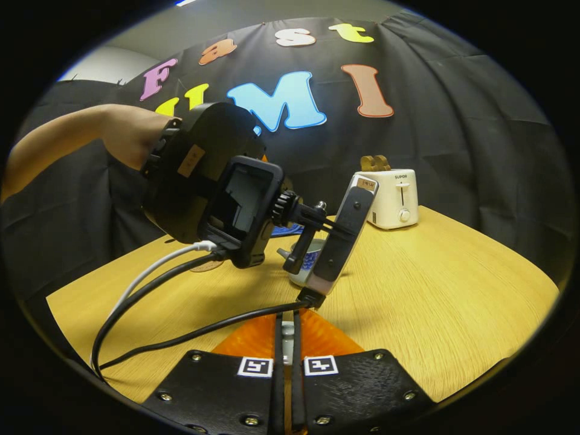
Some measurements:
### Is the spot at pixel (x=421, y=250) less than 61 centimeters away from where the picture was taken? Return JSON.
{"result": true}

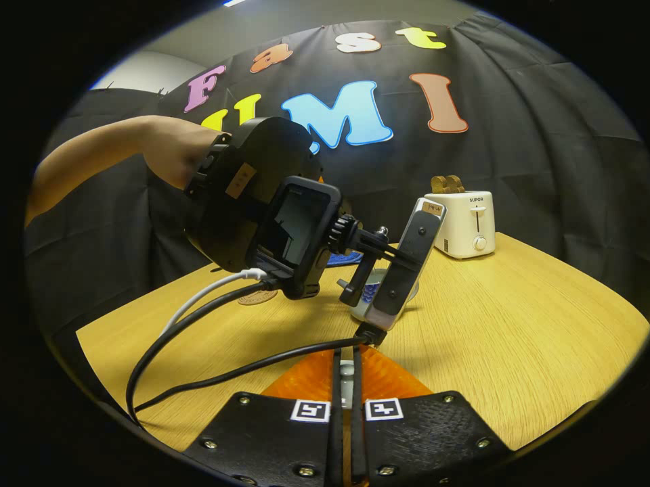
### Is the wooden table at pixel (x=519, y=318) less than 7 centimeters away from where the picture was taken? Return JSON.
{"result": false}

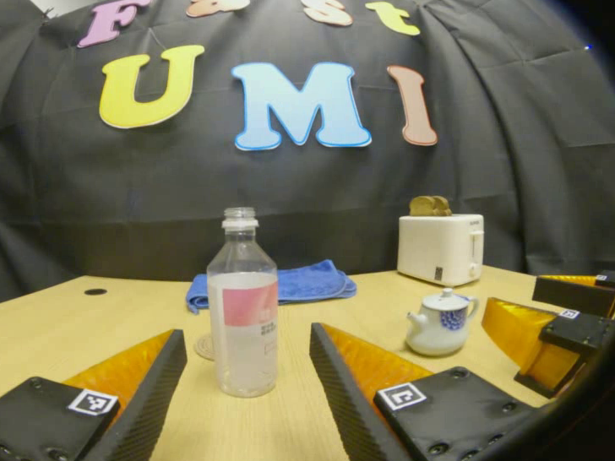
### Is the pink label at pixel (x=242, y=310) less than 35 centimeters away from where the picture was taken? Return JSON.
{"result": true}

